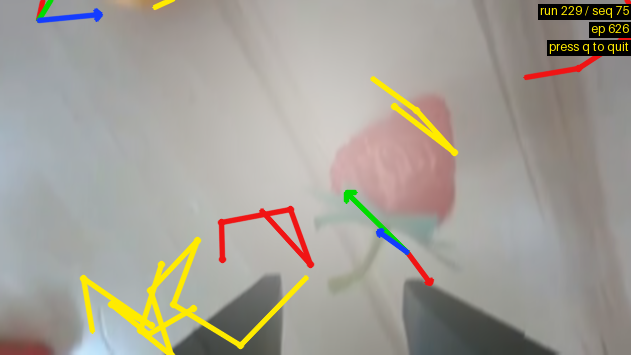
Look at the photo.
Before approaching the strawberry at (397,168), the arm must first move 1 cm right and 3 cm up.
